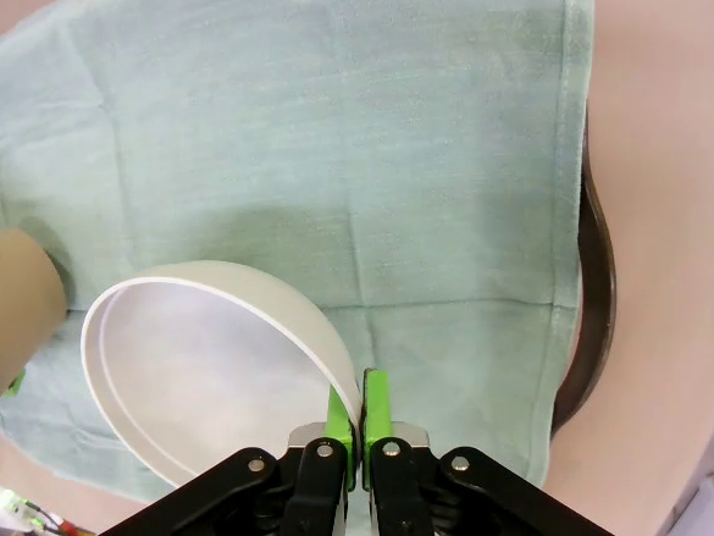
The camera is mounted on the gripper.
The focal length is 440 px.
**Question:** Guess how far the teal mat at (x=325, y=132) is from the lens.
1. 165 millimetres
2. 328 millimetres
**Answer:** 1

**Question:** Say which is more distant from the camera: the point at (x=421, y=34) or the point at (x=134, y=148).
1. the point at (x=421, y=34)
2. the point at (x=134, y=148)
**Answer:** 2

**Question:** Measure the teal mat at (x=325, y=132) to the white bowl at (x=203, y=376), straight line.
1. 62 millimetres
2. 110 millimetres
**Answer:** 2

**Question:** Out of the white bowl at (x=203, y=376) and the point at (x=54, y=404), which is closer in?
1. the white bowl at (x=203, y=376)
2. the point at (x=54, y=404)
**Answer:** 1

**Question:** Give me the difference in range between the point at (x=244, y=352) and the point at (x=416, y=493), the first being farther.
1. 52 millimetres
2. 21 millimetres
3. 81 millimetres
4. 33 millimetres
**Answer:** 3

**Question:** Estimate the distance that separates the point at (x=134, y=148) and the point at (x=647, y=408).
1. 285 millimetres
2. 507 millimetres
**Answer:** 1

